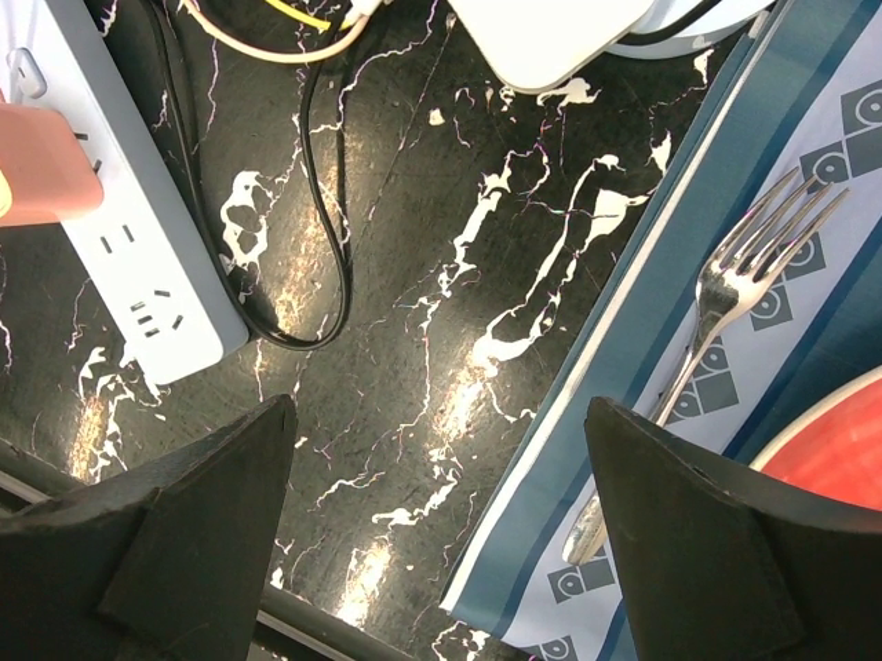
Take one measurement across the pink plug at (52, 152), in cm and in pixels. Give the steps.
Real span ≈ 4.4 cm
Endpoints: (52, 110), (52, 222)
Span in pixels = 222 − 110 = 112 px
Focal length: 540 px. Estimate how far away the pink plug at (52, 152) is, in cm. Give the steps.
Distance = focal length × real span / span in pixels = 540 × 4.4 / 112 = 21.2 cm
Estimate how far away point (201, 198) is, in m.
0.245
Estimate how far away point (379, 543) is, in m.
0.279
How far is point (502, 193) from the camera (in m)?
0.224
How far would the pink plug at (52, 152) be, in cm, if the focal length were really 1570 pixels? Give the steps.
Distance = focal length × real span / span in pixels = 1570 × 4.4 / 112 = 61.7 cm
